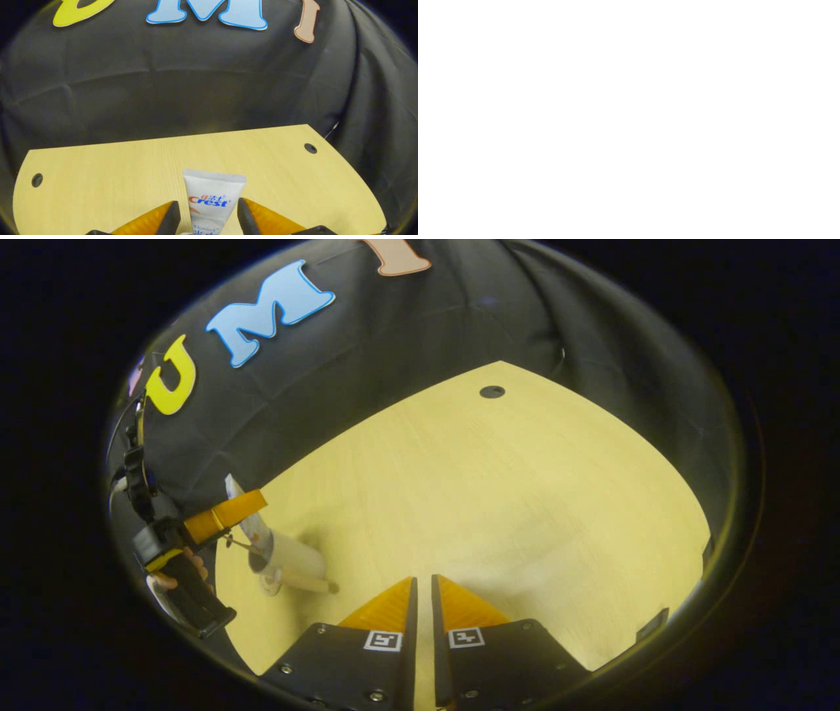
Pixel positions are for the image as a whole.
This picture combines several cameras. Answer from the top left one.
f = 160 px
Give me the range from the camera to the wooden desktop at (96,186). 20.9cm
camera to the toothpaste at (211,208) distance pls 8.4cm
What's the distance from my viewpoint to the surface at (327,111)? 48.3cm
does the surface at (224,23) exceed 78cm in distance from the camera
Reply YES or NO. NO
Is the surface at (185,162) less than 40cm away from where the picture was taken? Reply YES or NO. YES
